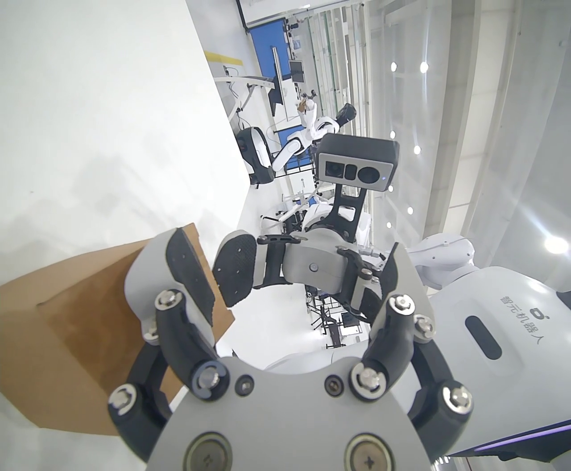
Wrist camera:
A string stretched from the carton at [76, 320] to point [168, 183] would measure 0.232 meters.
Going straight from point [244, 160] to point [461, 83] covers 4.589 meters.
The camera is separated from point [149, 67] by 0.275 meters.
